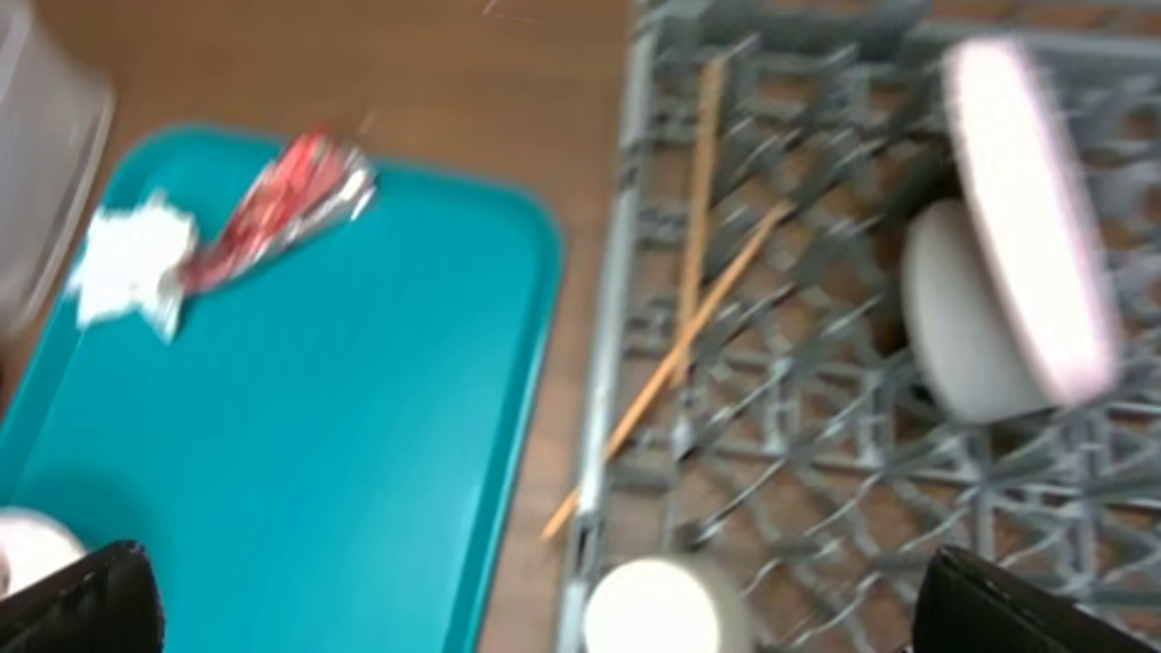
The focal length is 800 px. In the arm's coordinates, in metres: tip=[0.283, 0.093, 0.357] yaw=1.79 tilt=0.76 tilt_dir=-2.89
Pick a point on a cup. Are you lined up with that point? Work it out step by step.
Cup: pixel (668, 619)
Spot straight below the gripper: (555, 575)
Gap right in the image ≈ 0.048 m
Gap up in the image ≈ -0.017 m
Image right, in the arm's axes = (cos(yaw), sin(yaw)) = (cos(1.79), sin(1.79)) = (-0.217, 0.976)
Image up, in the arm's axes = (-sin(yaw), cos(yaw)) = (-0.976, -0.217)
Move = gap right × image right + gap up × image up = 0.048 × (-0.217, 0.976) + (-0.017) × (-0.976, -0.217) = (0.006, 0.051) m
Goal = tip + move = (0.283, 0.093) + (0.006, 0.051) = (0.289, 0.144) m
Length of the move = √(0.006² + 0.051²) = 0.051 m
Lined up (within 0.02 m)? 0.051 ≥ 0.02, so no
